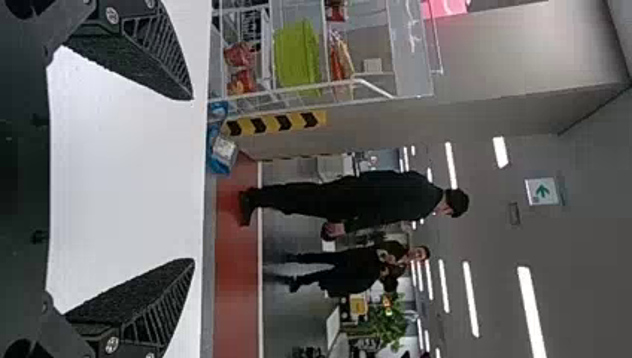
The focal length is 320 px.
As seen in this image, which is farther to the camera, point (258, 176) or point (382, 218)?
point (258, 176)

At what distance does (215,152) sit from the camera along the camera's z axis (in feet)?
7.134

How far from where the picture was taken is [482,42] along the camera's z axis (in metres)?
2.203

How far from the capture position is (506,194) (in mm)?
3968

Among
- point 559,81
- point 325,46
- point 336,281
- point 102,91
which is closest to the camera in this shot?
point 102,91

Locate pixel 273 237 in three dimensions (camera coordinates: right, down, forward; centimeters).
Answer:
(-48.4, 61.6, 330.8)

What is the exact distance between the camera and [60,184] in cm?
28.5

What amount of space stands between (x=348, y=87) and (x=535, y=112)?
1549mm

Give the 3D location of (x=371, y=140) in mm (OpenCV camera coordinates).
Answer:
(436, -313, 2773)

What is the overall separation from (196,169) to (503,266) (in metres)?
4.659

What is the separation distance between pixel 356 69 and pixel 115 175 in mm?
2195

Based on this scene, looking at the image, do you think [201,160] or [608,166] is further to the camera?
[608,166]

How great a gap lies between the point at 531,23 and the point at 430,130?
96.8 cm

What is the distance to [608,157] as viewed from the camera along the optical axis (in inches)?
89.77

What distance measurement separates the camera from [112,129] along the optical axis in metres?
0.350

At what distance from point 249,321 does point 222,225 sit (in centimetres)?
84.3

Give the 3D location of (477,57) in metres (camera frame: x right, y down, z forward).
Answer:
(1.065, -0.816, 2.184)

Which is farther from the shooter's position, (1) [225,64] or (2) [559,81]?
(2) [559,81]

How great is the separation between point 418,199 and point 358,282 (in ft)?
4.799

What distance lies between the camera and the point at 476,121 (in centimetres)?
246.4

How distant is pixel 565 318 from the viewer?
2957 millimetres

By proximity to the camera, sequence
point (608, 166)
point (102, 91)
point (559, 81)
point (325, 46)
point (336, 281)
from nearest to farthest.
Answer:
point (102, 91) → point (325, 46) → point (559, 81) → point (608, 166) → point (336, 281)

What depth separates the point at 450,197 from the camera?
2552 millimetres
